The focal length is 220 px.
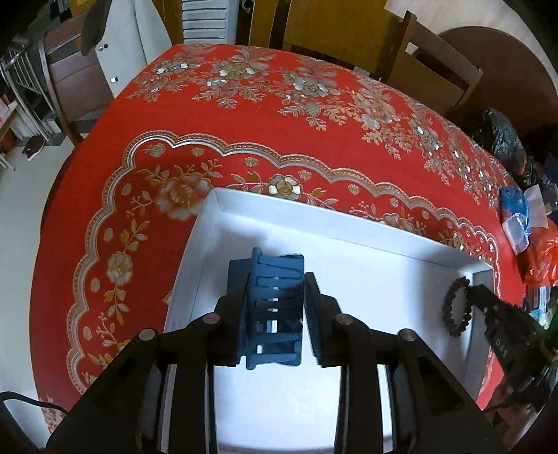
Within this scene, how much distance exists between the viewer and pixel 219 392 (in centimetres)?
11.8

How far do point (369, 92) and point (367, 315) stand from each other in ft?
1.055

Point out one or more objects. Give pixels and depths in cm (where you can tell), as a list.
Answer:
- blue slotted holder (276,297): 10.1 cm
- white tray (349,240): 17.0 cm
- red floral tablecloth (243,115): 20.5 cm
- dark bead bracelet (456,307)

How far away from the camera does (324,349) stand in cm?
6.3

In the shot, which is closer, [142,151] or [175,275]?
[175,275]

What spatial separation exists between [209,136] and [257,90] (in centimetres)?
9.5

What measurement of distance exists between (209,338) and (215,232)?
0.101 m

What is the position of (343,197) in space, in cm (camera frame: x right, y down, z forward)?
(6.2, -2.8, 19.0)

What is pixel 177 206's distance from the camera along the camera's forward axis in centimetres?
16.2

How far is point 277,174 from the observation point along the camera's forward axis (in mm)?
186

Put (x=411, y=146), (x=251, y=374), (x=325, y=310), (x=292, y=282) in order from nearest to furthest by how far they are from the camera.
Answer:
1. (x=325, y=310)
2. (x=292, y=282)
3. (x=251, y=374)
4. (x=411, y=146)

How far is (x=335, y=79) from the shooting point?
0.265 meters

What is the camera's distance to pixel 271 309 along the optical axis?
9.8 cm

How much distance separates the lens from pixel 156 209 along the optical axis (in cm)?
15.8

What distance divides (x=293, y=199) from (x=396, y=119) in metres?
0.232

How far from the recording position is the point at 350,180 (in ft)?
0.651

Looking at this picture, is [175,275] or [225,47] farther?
[225,47]

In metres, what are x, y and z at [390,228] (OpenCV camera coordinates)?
(0.088, 0.000, 0.148)
